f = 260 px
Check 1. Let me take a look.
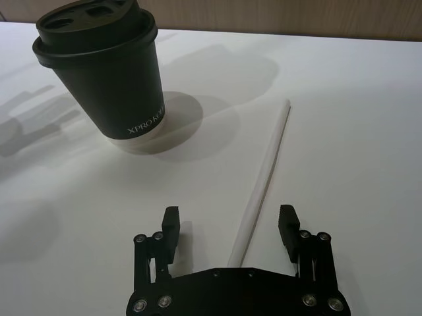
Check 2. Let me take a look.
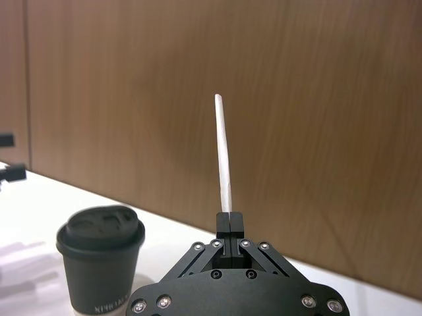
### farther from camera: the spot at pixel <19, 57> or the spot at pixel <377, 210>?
Farther: the spot at pixel <19, 57>

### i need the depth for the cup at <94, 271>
Close to 24.9 centimetres.

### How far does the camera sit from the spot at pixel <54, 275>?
33.3 centimetres.

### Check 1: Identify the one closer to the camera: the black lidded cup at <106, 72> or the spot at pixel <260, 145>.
It's the black lidded cup at <106, 72>.

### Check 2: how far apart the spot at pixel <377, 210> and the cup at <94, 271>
Straight line: 38.4 centimetres.

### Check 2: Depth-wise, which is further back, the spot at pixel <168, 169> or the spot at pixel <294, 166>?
The spot at pixel <168, 169> is more distant.

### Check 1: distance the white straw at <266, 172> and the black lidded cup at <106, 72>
It comes to 13.9 centimetres.

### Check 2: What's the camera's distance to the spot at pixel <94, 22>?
Somewhere near 49.2 centimetres.

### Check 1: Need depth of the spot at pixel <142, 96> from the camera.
Somewhere near 20.7 centimetres.

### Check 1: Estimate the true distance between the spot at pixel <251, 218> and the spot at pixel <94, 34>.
Just about 15.9 centimetres.

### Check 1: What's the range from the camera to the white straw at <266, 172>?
Looks like 20.9 centimetres.

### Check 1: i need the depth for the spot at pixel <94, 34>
16.1 centimetres or so.

